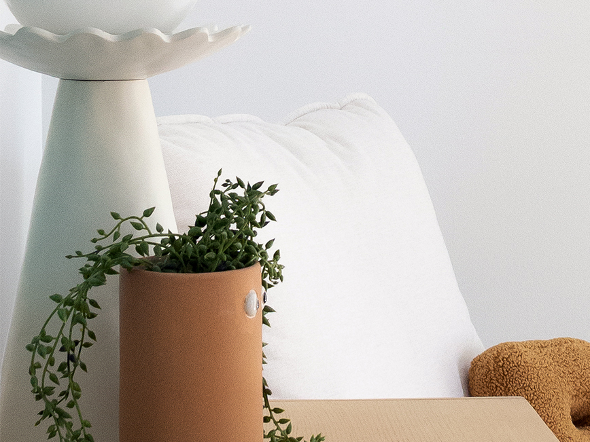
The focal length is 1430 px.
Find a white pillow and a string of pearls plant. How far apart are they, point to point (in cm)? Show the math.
White pillow: at (339, 250), depth ≈ 154.6 cm
String of pearls plant: at (76, 335), depth ≈ 117.7 cm
Difference across the image ≈ 20.9 cm
Depth difference = 154.6 - 117.7 = 36.9 cm
Straight-line distance = √(difference across the image² + depth difference²) = √(20.9² + 36.9²) = 42.4 cm
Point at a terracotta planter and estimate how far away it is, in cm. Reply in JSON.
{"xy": [193, 389], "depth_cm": 111.3}
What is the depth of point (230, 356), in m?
1.12
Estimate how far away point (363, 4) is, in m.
2.10
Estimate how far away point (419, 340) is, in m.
1.59
